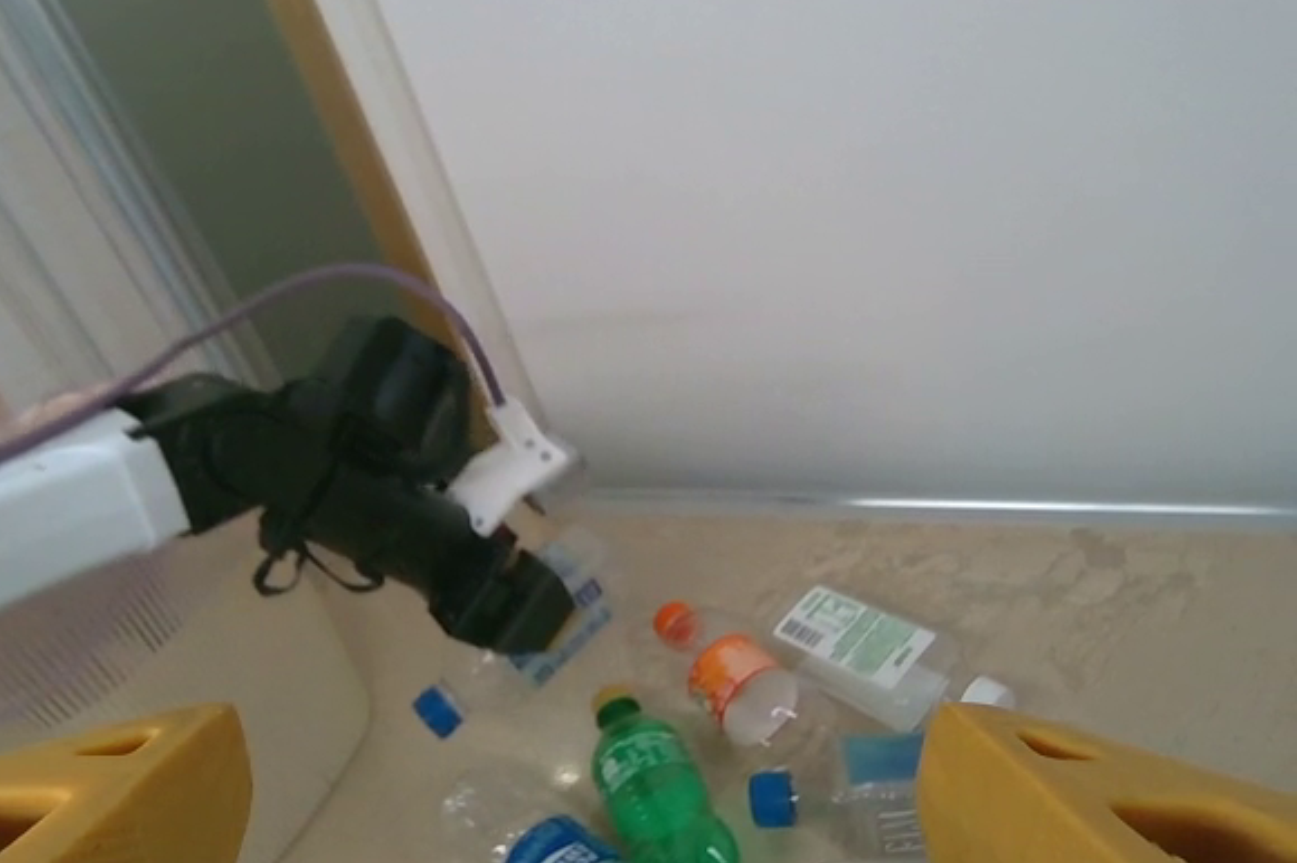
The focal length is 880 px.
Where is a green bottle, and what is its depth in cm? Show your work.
Position in the image: (683, 857)
Endpoints: (614, 827), (701, 781)
Size in pixels = sqrt((701 - 614)^2 + (827 - 781)^2) = 98 px
Actual size: about 5.7 cm
Depth = focal length * actual size / size in pixels = 880 * 5.7 / 98 = 51.2 cm
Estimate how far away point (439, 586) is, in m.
0.51
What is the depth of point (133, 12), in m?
0.92
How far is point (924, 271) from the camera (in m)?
0.68
